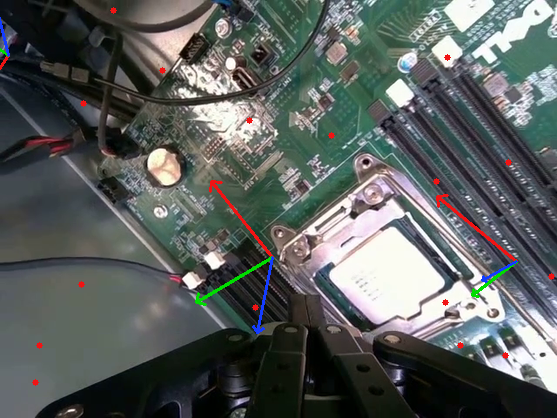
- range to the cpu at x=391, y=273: 16.4 cm
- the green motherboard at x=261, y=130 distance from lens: 16.7 cm
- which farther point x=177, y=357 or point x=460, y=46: point x=460, y=46
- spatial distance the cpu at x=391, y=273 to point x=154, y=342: 11.9 cm
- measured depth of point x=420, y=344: 10.1 cm
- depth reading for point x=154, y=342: 16.6 cm
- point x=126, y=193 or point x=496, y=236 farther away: point x=126, y=193
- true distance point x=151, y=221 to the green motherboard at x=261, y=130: 8.8 cm
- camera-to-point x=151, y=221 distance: 20.2 cm
